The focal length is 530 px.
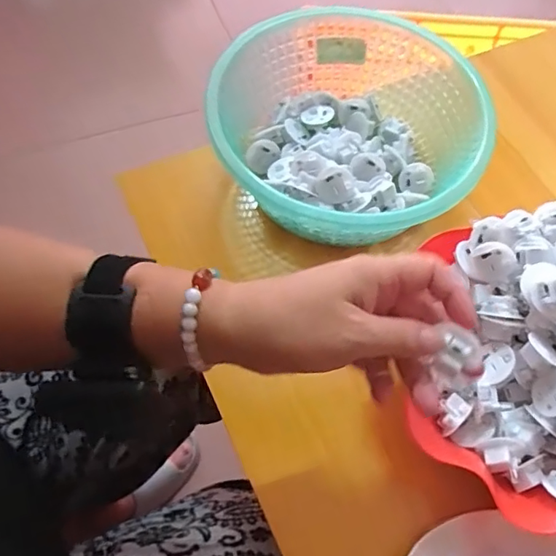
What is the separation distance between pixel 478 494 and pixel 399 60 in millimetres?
388

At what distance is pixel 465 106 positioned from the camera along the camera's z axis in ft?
1.61

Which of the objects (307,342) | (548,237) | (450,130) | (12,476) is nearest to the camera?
(307,342)

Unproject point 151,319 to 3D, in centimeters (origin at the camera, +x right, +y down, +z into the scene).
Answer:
(-6.9, 2.3, 29.2)

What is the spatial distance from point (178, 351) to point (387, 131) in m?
0.33

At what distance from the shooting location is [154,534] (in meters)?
0.45

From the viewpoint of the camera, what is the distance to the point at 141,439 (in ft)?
1.64

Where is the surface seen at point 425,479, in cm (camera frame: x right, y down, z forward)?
(11.0, 15.0, 39.0)

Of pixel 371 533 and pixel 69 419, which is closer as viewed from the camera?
pixel 371 533

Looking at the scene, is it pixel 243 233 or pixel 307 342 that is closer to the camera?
pixel 307 342

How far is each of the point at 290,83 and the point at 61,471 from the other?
422 millimetres

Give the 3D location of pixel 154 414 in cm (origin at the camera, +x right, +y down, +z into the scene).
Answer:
(-11.4, 12.7, 49.6)

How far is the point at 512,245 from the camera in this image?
0.39m

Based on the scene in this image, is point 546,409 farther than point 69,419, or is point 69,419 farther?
point 69,419

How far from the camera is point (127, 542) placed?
45.1cm

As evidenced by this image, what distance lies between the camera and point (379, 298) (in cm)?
30.2

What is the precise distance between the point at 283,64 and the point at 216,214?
16.3 centimetres

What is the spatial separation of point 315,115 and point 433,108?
4.63 inches

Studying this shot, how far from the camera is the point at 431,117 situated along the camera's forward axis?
525mm

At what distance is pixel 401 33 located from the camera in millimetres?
486

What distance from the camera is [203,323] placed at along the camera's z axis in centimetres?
28.1

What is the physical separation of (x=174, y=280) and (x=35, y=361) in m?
0.11

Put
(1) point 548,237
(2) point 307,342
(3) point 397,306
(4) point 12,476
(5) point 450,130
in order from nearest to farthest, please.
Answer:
(2) point 307,342
(3) point 397,306
(1) point 548,237
(4) point 12,476
(5) point 450,130
